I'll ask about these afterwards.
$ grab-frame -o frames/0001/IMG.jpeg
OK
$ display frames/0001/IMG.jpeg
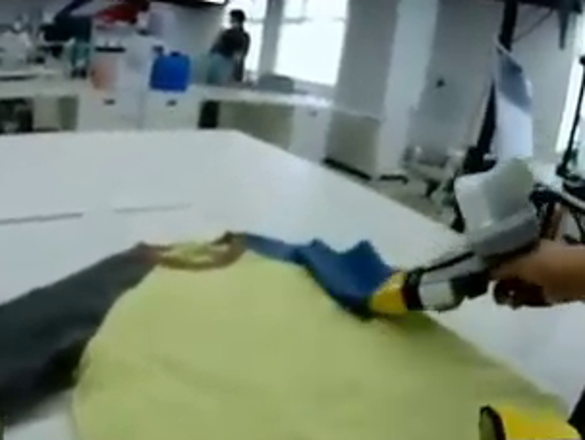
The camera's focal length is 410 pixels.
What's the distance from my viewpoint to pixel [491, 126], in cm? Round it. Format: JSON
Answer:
{"estimate_cm": 85}
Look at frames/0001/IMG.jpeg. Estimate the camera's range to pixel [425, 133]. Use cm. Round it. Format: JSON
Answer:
{"estimate_cm": 442}
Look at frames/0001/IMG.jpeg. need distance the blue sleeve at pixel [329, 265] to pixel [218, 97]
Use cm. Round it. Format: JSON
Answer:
{"estimate_cm": 238}
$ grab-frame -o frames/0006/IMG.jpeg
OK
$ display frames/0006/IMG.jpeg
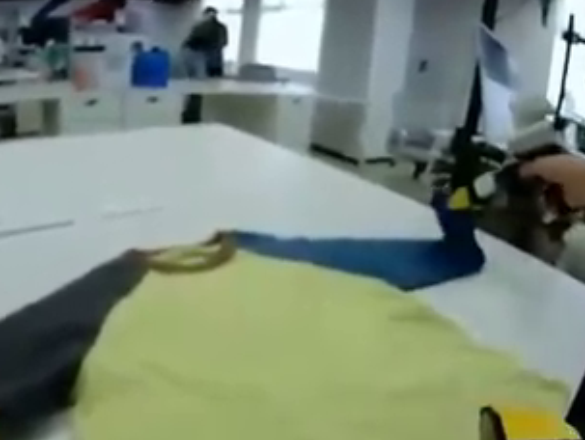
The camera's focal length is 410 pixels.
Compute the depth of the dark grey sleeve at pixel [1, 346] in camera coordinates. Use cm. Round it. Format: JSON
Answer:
{"estimate_cm": 26}
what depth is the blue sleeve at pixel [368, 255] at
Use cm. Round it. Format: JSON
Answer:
{"estimate_cm": 51}
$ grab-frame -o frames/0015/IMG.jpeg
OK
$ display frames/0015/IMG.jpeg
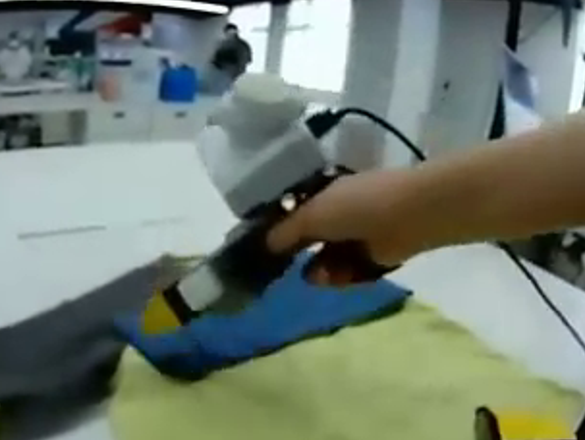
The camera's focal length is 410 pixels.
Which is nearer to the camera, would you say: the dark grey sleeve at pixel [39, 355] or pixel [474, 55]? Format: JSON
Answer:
{"estimate": "dark grey sleeve at pixel [39, 355]"}
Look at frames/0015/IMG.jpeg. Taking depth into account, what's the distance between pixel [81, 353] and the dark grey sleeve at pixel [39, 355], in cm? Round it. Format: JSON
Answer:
{"estimate_cm": 4}
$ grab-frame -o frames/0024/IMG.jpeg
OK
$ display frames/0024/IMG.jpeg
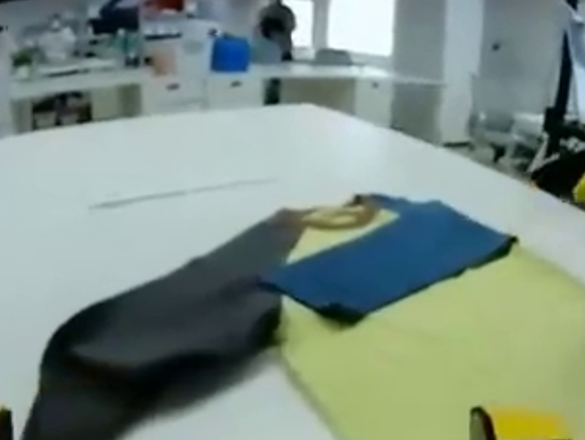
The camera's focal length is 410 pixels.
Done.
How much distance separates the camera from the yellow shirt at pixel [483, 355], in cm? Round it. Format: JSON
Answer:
{"estimate_cm": 28}
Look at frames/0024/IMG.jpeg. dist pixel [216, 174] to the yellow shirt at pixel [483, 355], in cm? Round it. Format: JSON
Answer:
{"estimate_cm": 46}
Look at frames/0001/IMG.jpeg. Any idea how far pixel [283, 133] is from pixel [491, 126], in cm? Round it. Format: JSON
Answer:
{"estimate_cm": 247}
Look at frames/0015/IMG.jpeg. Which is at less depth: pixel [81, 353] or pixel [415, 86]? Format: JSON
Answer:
{"estimate": "pixel [81, 353]"}
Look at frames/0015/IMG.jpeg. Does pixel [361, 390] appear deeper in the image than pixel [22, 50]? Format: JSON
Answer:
{"estimate": false}
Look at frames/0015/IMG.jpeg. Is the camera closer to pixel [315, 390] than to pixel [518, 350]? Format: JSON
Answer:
{"estimate": true}
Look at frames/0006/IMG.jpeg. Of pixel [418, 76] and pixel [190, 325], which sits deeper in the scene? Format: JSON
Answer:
{"estimate": "pixel [418, 76]"}
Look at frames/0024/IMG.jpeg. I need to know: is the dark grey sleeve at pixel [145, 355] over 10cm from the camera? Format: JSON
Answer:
{"estimate": true}
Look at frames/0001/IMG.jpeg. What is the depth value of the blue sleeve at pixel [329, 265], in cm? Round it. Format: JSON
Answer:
{"estimate_cm": 49}
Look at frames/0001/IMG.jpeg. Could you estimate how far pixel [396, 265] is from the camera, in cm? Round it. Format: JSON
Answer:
{"estimate_cm": 55}
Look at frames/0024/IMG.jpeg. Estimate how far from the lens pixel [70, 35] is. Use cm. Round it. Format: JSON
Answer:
{"estimate_cm": 481}
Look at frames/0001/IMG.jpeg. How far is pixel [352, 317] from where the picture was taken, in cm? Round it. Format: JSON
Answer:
{"estimate_cm": 40}
